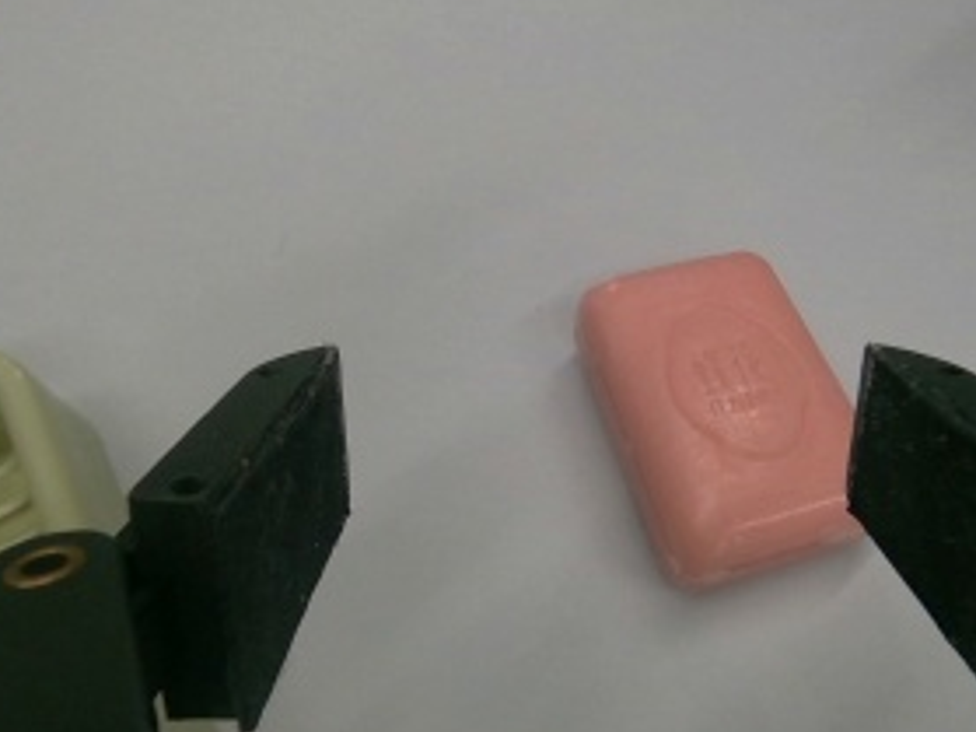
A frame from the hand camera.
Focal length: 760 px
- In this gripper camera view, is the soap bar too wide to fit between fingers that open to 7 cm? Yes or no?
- no
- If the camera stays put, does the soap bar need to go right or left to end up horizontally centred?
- left
